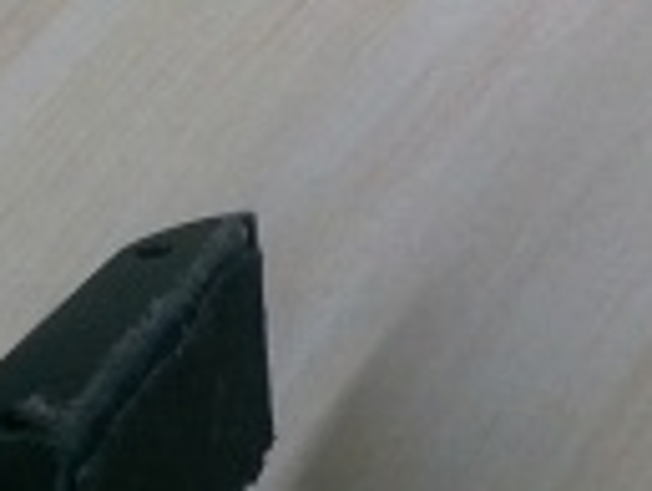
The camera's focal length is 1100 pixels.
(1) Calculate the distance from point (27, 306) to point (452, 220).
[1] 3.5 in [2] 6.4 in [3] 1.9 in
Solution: 3
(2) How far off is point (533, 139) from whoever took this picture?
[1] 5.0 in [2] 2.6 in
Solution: 1
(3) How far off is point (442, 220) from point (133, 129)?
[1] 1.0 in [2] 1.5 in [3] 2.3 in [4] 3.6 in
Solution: 2
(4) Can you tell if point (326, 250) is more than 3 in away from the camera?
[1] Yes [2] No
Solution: 1
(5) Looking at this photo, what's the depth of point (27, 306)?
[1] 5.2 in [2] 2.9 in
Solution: 1
